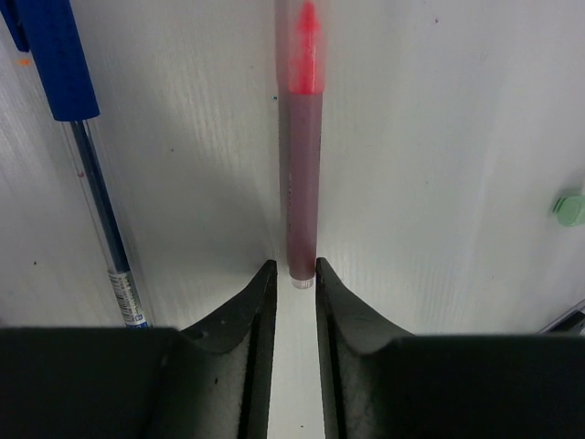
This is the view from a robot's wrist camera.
Q1. Work out how far the spot at pixel [357, 239] is from the camera's viewpoint.
A. 83 mm
B. 119 mm
C. 58 mm
D. 170 mm
A1. D

Q2. Work out how far the spot at pixel [287, 390] is from the camera's viewpoint.
A. 196 mm
B. 98 mm
A2. A

Q3. Work out how far the spot at pixel [489, 221] is from the camera's viewpoint.
A. 122 mm
B. 66 mm
C. 227 mm
A3. C

Q4. Work out how far the spot at pixel [339, 84] is from the camera's viewpoint.
A. 128 mm
B. 259 mm
C. 523 mm
A4. A

Q5. Work out how far the spot at pixel [377, 220] is from the camera's viewpoint.
A. 373 mm
B. 171 mm
A5. B

Q6. Work out how far the spot at pixel [23, 126] is from the camera's viewpoint.
A. 56 mm
B. 88 mm
C. 221 mm
D. 139 mm
A6. B

